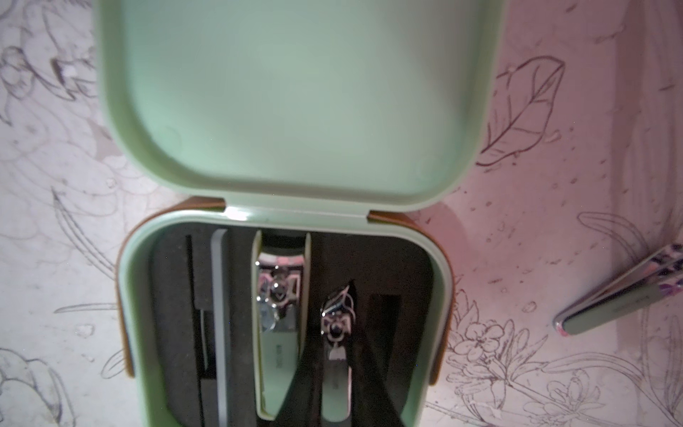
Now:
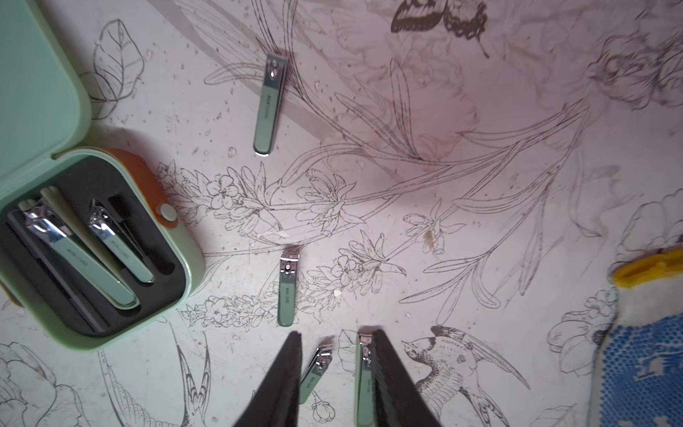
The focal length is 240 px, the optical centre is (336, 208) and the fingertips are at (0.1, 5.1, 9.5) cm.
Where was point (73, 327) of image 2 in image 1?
[174, 410]
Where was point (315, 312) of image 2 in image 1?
out of view
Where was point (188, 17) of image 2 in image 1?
[634, 131]
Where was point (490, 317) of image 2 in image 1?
out of view
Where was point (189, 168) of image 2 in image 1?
[470, 295]
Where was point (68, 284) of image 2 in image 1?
[226, 363]
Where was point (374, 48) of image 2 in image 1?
out of view
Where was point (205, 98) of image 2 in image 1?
[560, 233]
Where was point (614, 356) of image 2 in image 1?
out of view
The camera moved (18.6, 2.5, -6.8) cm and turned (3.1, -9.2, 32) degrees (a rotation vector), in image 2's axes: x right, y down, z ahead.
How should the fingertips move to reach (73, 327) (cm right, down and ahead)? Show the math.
Match in image 1: (174, 410)
Lens distortion: small
Corrected for the turn = (174, 410) rotated by (-3.1, 9.2, -32) degrees = (346, 467)
Parallax in x = 346 - 73 = 273 px
Pixels from centre = 346 - 336 = 10 px
Depth = (focal length * move right - pixels from centre * move ahead) / parallax = (240 * 18.6 - 10 * (-6.8)) / 273 = (4464 - (-68)) / 273 = 4532 / 273 = 16.6 cm
Right of the camera ≈ -18.3 cm
Down from the camera ≈ 7.7 cm
Offset = (right, down, depth) - fingertips = (-18.3, 7.7, 16.6) - (0.1, 5.1, 9.5) = (-18.4, 2.6, 7.1) cm
Between the fingers? no
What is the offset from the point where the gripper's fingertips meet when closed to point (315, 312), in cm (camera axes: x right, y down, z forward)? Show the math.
Match in image 1: out of view, so can't triangulate
Depth by eye ≈ 18.6 cm
Right of the camera ≈ -1.6 cm
Down from the camera ≈ 7.5 cm
Offset = (right, down, depth) - fingertips = (-1.6, 7.5, 18.6) - (0.1, 5.1, 9.5) = (-1.7, 2.4, 9.1) cm
Between the fingers? no
